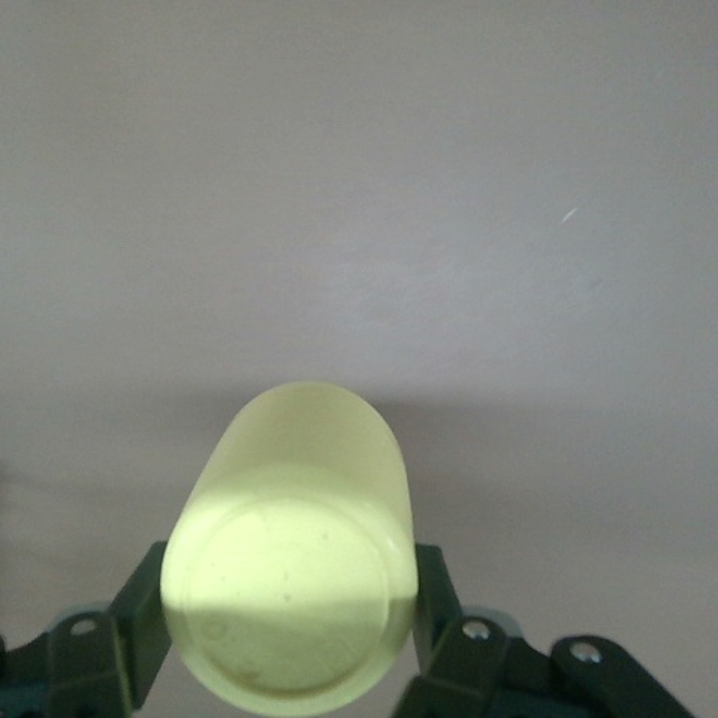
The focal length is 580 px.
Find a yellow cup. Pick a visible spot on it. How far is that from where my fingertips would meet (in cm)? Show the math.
Where the fingertips would meet: pixel (300, 572), depth ≈ 16.4 cm
Yellow cup: pixel (290, 575), depth ≈ 12.1 cm
Forward = object depth - fingertip depth = 12.1 - 16.4 = -4.3 cm
Right of the fingertips ≈ 0.1 cm
Down from the fingertips ≈ -1.5 cm
Total distance = sqrt(forward^2 + right^2 + down^2) = sqrt((-4.3)^2 + 0.1^2 + (-1.5)^2) = 4.6 cm
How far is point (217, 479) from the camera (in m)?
0.132
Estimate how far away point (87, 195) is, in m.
0.381
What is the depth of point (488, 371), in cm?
35.9
